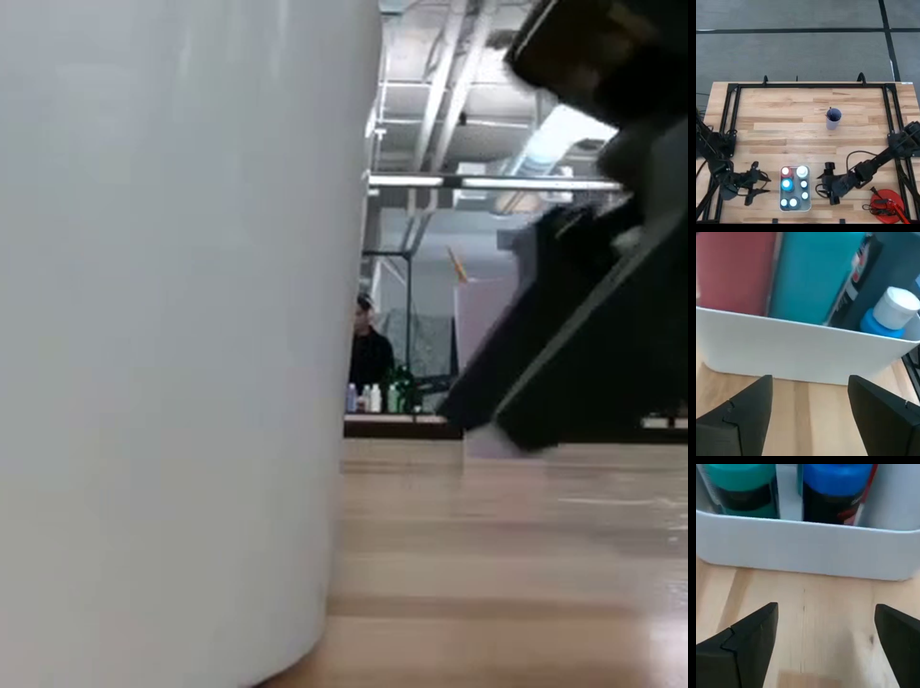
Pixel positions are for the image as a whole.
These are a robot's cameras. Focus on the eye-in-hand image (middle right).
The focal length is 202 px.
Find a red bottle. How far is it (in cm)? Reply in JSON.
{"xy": [736, 269], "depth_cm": 12.5}
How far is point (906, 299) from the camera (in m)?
0.15
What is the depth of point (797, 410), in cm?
18.6
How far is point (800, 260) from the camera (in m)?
0.12
